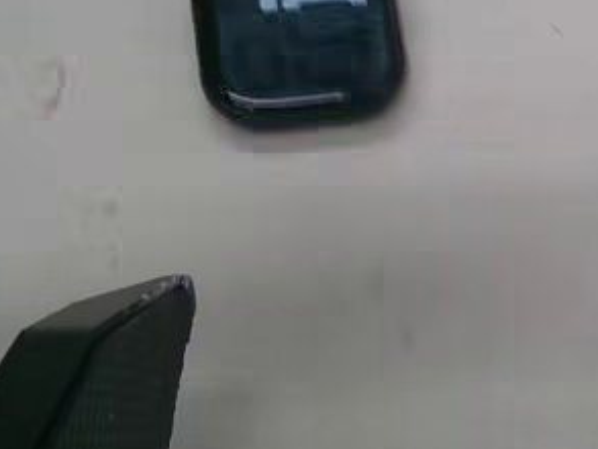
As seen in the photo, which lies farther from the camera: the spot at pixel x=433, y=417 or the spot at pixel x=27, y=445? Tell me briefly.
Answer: the spot at pixel x=433, y=417
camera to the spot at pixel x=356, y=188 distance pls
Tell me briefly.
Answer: Its depth is about 5.3 inches.
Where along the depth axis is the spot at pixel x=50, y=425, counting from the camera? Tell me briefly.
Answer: I'd estimate 2.6 inches.
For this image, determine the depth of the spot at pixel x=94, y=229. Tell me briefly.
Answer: It's 5.2 inches away.
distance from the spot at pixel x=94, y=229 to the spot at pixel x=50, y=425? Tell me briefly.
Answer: That's roughly 2.7 inches.
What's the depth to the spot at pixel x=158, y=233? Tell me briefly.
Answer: 5.2 inches.
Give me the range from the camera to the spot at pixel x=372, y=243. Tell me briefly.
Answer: Depth: 5.2 inches.
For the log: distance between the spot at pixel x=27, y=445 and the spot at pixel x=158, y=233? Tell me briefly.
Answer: Roughly 2.7 inches.
